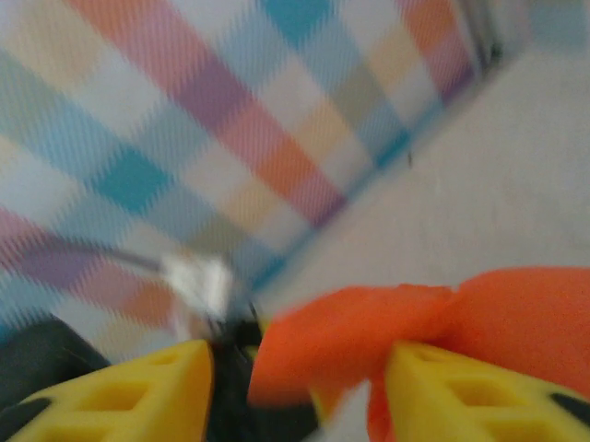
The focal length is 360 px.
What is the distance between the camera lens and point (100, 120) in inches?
18.74

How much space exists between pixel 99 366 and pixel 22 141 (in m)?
0.38

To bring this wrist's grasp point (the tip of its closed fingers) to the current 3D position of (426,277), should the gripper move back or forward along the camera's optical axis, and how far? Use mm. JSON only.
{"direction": "forward", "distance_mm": 402}

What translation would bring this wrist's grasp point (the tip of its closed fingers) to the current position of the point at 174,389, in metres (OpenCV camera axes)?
(-0.024, -0.003, -0.024)

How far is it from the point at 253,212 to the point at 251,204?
16mm

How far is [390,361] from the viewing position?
87 mm

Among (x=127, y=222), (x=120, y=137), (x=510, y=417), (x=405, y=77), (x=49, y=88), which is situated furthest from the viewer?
(x=405, y=77)

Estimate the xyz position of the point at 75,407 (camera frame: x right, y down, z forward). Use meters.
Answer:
(-0.037, 0.032, 0.062)

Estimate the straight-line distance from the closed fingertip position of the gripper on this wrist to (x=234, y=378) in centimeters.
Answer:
13.5

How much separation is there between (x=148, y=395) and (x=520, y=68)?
2.336 feet

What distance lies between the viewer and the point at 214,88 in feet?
1.69

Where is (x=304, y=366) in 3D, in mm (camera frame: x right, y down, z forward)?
(3, 36, 90)

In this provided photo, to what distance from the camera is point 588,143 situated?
1.497 ft

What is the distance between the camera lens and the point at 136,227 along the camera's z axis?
56.9 cm

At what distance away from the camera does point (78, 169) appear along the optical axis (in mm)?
493

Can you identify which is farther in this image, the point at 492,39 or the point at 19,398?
the point at 492,39

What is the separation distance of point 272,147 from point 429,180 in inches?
10.20

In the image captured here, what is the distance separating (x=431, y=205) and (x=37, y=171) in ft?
1.83

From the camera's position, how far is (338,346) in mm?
89

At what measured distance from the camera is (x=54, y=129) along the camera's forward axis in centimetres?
45.9

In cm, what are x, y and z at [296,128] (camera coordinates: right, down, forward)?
(0.9, -15.6, 60.0)

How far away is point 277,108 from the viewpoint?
569 millimetres

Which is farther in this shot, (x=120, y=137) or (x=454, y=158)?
(x=454, y=158)

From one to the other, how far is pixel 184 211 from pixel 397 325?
1.773 ft

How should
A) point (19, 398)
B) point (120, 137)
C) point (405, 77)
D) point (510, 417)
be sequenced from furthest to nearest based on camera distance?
point (405, 77) > point (120, 137) > point (19, 398) > point (510, 417)

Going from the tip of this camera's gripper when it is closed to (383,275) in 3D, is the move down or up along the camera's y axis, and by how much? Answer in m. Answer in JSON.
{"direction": "down", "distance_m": 0.045}
